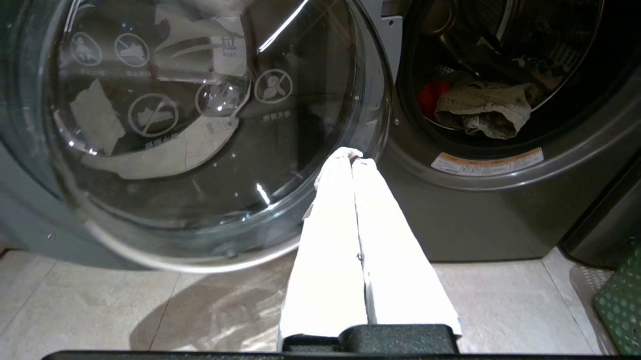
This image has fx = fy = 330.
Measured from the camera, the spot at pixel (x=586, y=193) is 0.737 meters away.
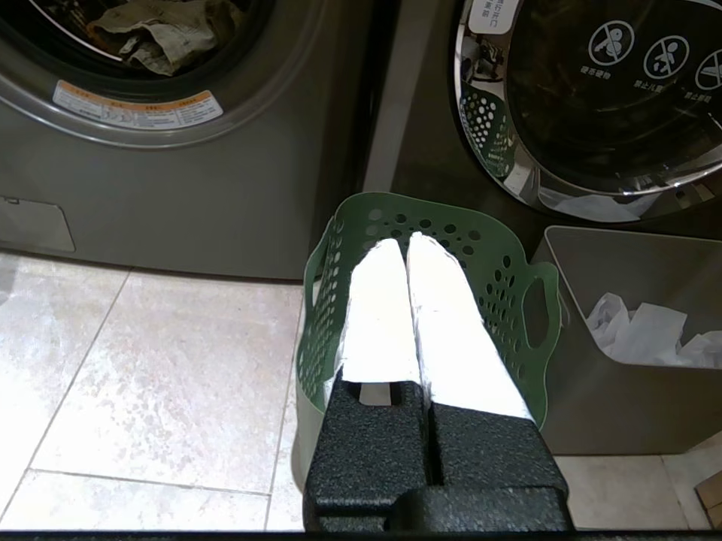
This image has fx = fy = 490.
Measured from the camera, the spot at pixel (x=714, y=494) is 0.774 meters away.
